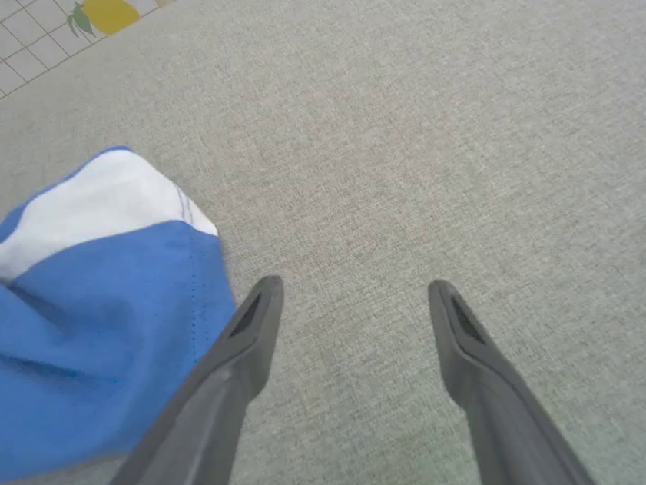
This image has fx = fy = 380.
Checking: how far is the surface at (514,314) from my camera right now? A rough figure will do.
13 centimeters.

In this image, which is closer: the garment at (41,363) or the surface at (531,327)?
The surface at (531,327).

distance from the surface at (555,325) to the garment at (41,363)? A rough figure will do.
19 centimeters.

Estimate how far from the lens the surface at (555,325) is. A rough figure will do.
12 centimeters.

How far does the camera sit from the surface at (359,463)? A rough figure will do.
12 centimeters.

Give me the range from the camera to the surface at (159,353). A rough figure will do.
13 centimeters.

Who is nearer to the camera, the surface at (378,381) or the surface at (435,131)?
The surface at (378,381).

